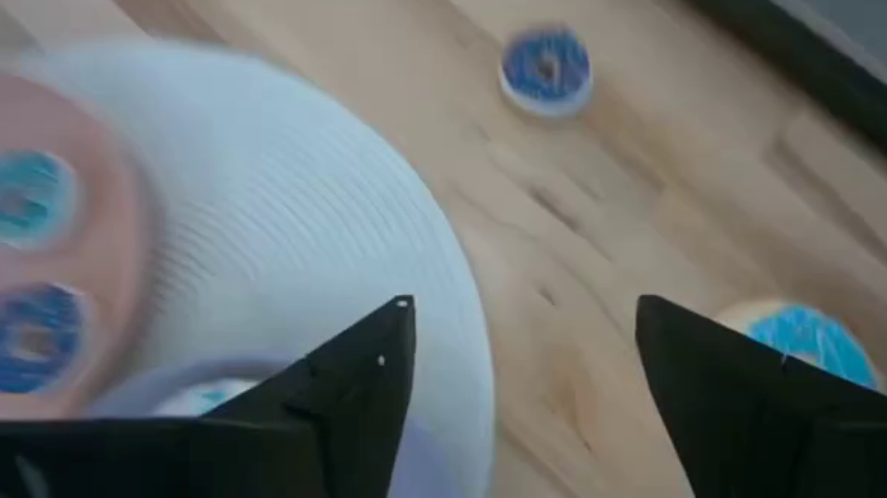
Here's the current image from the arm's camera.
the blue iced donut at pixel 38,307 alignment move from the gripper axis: 8.0 inches left, 1.9 inches down.
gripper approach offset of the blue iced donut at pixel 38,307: 3.5 inches.
